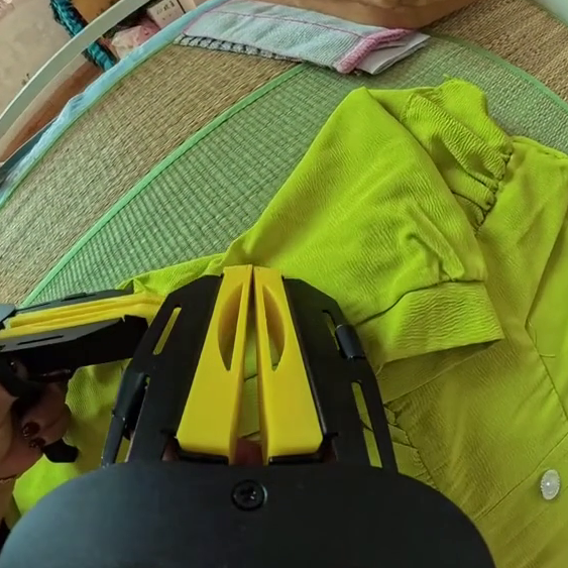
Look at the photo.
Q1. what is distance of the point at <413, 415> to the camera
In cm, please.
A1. 13.8

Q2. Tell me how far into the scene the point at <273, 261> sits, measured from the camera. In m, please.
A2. 0.180

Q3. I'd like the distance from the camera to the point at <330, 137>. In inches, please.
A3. 7.4

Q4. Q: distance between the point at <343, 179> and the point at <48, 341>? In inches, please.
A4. 8.0

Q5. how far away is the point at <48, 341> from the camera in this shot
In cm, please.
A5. 11.7

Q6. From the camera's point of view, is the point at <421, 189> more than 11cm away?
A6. Yes

